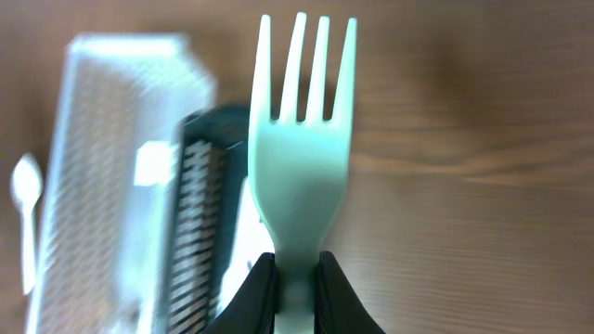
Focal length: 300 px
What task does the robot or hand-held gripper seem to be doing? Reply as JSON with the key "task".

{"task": "sorting utensils into containers"}

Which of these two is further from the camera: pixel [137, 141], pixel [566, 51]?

pixel [137, 141]

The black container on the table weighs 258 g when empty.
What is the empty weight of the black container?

The black container weighs 258 g when empty.

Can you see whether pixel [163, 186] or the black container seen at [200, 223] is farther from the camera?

pixel [163, 186]

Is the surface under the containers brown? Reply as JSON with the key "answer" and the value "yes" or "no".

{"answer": "yes"}

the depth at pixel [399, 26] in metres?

0.327

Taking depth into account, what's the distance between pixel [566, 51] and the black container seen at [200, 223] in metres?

0.400

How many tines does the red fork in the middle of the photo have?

The fork in the middle isn't red but pale green and whitish, and it has four tines.

